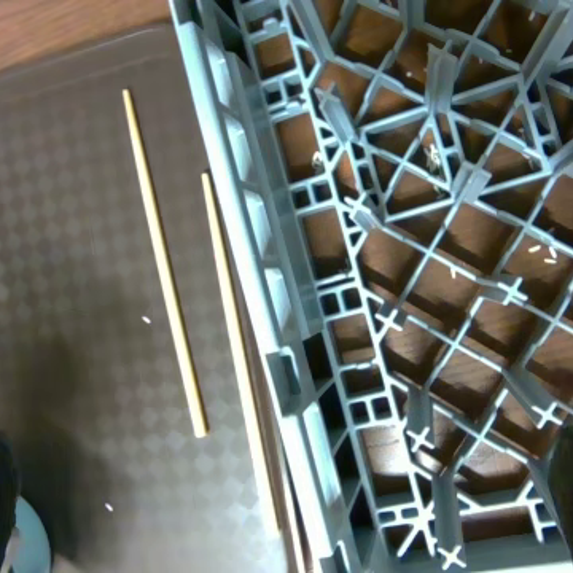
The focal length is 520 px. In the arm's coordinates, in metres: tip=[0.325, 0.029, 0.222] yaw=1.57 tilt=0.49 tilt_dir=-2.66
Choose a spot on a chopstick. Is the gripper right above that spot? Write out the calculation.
Chopstick: pixel (194, 406)
Going straight down, the gripper lands at: (380, 345)
Offset right in the image ~ -0.124 m
Offset up in the image ~ -0.046 m
Image right, in the arm's axes = (cos(yaw), sin(yaw)) = (cos(1.57), sin(1.57)) = (0.001, 1.000)
Image up, in the arm's axes = (-sin(yaw), cos(yaw)) = (-1.000, 0.001)
Move = offset right * image right + offset up * image up = -0.124 * (0.001, 1.000) + (-0.046) * (-1.000, 0.001) = (0.046, -0.124) m
Goal = tip + move = (0.325, 0.029) + (0.046, -0.124) = (0.371, -0.095) m
Length of the move = sqrt(0.046**2 + (-0.124)**2) = 0.132 m
Lined up (within 0.02 m)? 0.132 >= 0.02, so no
